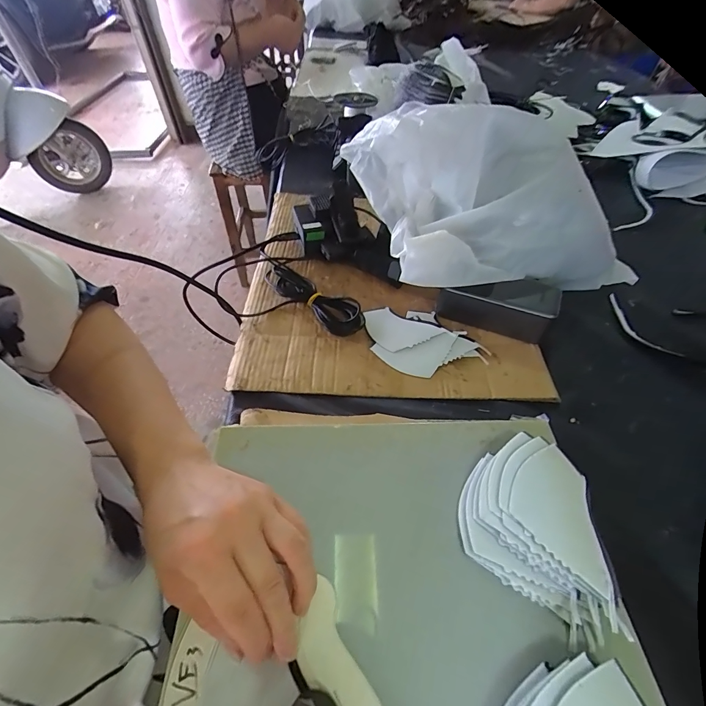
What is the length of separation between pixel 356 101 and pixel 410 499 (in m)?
0.795

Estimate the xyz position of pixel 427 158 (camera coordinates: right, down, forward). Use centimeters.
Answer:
(8.9, -23.2, 42.9)

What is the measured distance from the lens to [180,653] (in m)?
0.214

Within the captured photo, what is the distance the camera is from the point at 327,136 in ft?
2.309

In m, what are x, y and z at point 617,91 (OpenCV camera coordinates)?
(0.795, -0.786, 1.082)

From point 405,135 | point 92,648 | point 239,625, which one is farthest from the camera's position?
point 405,135

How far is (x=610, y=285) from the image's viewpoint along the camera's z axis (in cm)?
51.2

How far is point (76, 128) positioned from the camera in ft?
6.156

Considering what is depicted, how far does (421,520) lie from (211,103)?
1.254 metres

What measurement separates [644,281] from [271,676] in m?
0.628

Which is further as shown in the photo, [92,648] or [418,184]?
[418,184]

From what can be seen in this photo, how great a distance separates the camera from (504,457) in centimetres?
27.7

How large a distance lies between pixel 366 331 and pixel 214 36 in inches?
37.75

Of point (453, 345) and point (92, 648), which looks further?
point (453, 345)

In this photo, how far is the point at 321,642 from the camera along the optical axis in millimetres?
218

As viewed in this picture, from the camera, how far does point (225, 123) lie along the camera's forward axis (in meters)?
1.062

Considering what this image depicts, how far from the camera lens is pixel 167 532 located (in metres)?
0.208

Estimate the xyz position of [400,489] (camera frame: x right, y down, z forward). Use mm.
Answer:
(37, 107, 281)

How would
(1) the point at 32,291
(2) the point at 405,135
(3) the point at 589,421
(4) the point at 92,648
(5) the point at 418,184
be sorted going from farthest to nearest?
(5) the point at 418,184
(2) the point at 405,135
(3) the point at 589,421
(1) the point at 32,291
(4) the point at 92,648

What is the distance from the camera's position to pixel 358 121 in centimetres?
73.3

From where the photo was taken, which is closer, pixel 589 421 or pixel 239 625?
pixel 239 625

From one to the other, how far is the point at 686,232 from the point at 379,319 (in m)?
0.588

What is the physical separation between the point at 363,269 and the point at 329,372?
188mm
